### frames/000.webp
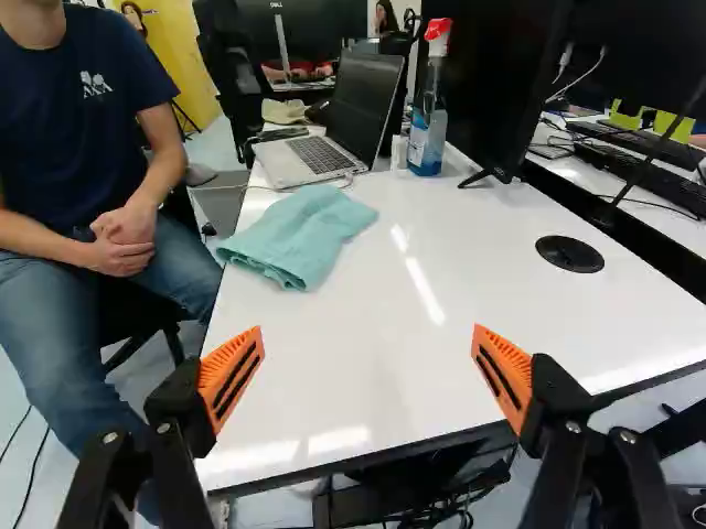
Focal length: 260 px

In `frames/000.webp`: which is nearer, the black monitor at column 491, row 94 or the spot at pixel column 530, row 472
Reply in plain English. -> The black monitor at column 491, row 94, by the look of it.
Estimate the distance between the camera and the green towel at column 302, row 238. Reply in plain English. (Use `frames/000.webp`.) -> Roughly 40.0 cm.
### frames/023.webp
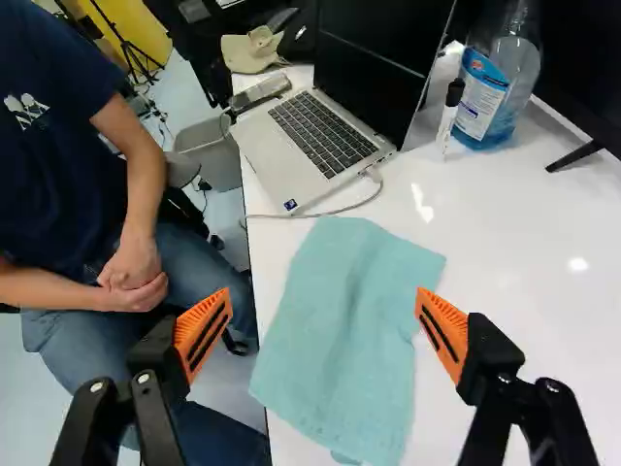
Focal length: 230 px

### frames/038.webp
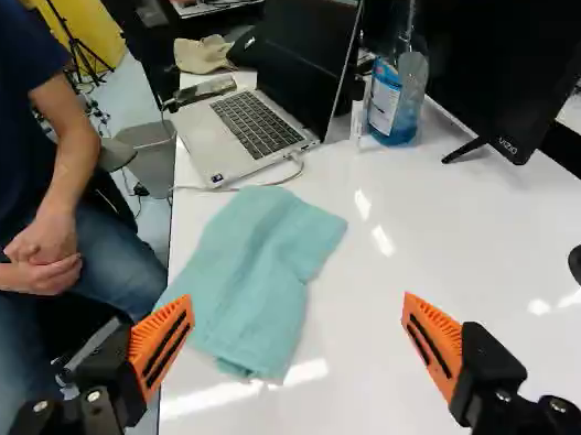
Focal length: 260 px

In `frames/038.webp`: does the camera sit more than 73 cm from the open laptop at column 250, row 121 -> No
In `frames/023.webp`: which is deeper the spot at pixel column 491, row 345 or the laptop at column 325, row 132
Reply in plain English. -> Farther: the laptop at column 325, row 132
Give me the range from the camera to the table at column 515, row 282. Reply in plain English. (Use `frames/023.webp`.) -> That's 25.9 cm.
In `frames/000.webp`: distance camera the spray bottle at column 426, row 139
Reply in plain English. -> Estimated at 54.9 cm.
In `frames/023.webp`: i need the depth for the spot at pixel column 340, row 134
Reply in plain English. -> It's 43.0 cm away.
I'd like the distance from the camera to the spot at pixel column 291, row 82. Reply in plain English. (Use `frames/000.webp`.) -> Depth: 194.1 cm.
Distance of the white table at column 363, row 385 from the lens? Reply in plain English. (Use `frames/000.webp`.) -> 24.1 cm from the camera.
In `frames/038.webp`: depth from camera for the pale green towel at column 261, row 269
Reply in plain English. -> Roughly 31.8 cm.
